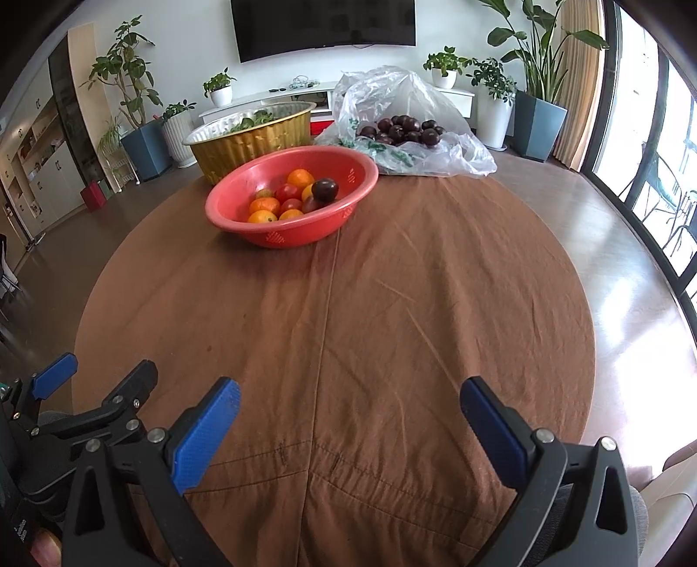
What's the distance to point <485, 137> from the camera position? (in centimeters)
Close to 158.5 centimeters.

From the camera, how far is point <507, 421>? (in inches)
2.8 inches or so.

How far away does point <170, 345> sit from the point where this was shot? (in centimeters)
Its depth is about 21.1 centimeters.

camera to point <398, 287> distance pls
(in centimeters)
The camera is 23.6 centimeters from point <398, 287>.

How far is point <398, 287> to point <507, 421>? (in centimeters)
17.3 centimeters or so.

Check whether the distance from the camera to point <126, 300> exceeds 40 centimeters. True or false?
false

